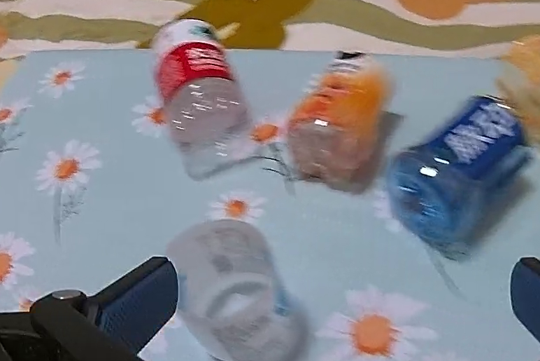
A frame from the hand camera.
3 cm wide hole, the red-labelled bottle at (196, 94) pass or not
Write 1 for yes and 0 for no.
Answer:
0
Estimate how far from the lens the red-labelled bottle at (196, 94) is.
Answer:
I'd say 36.6 cm.
